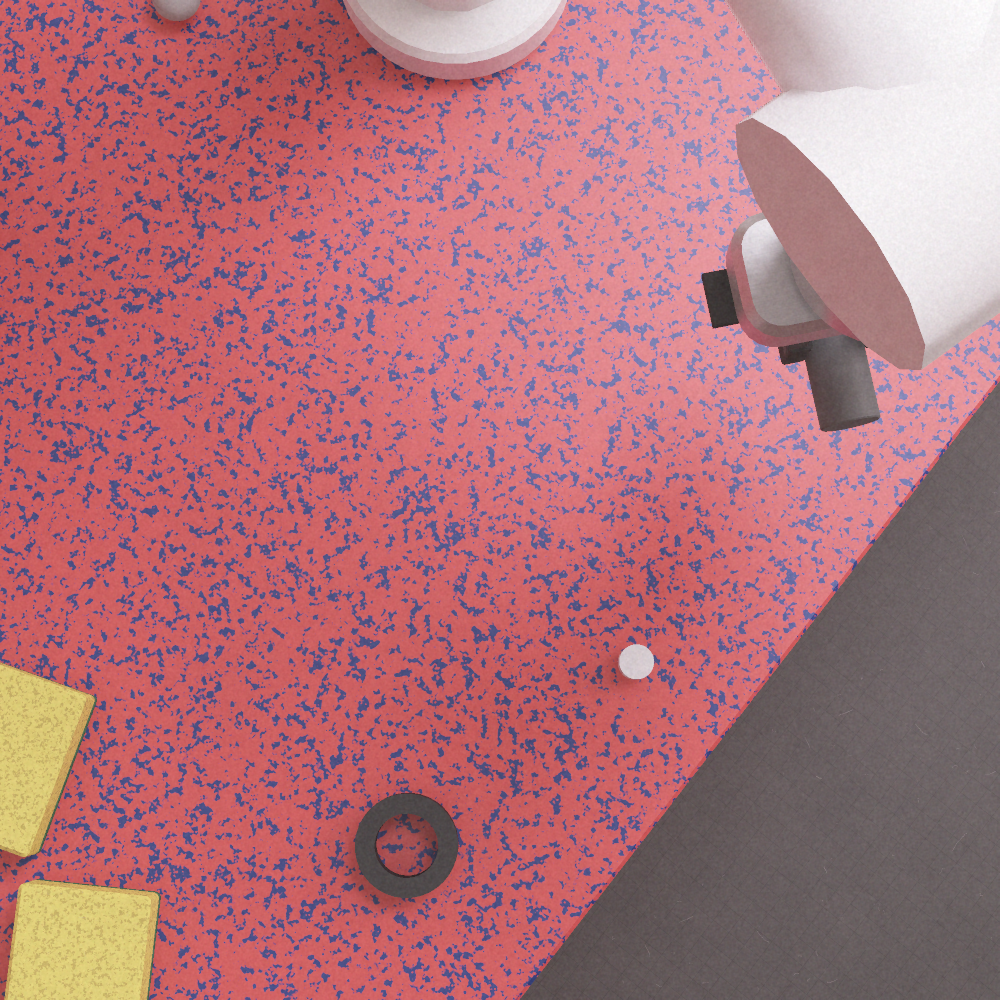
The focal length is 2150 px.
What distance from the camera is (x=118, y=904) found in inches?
41.74

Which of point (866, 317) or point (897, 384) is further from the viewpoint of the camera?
point (897, 384)

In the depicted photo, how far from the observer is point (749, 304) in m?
0.799

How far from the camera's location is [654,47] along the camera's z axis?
1.144 m

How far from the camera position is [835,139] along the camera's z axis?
0.629m

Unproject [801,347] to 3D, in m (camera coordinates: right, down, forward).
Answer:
(0.128, -0.065, 0.911)

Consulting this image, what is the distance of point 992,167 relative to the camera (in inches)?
24.61

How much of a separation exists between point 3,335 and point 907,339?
1.995ft

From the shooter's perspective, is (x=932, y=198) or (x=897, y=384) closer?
(x=932, y=198)

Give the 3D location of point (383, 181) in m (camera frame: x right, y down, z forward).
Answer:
(-0.062, -0.169, 1.136)

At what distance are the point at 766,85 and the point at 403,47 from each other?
195mm

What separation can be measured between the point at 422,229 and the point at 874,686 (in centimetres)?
81.3

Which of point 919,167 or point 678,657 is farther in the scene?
point 678,657

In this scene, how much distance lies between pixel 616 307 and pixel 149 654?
303 mm

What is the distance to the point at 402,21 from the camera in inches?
43.66

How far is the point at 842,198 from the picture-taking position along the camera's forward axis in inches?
24.56

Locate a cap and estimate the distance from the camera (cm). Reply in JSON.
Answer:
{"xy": [635, 662], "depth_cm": 109.5}

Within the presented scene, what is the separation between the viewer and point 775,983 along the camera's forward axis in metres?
1.774
